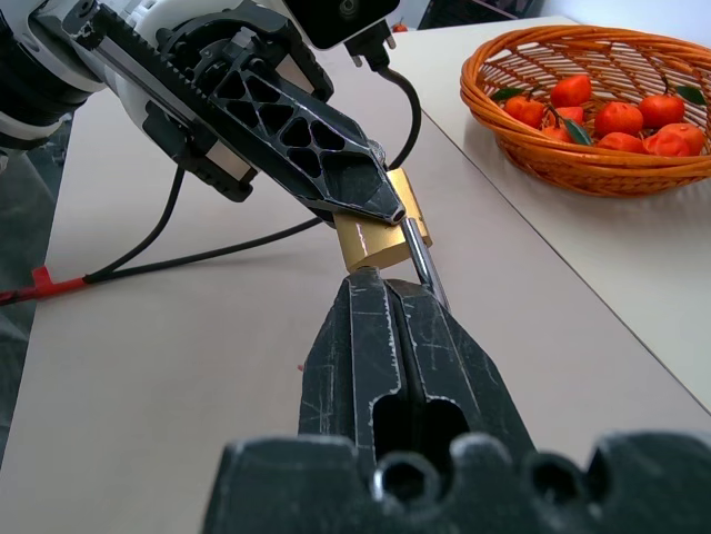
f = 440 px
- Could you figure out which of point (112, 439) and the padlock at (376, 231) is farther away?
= point (112, 439)
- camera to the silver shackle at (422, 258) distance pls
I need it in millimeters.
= 110
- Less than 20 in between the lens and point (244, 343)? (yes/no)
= Yes.
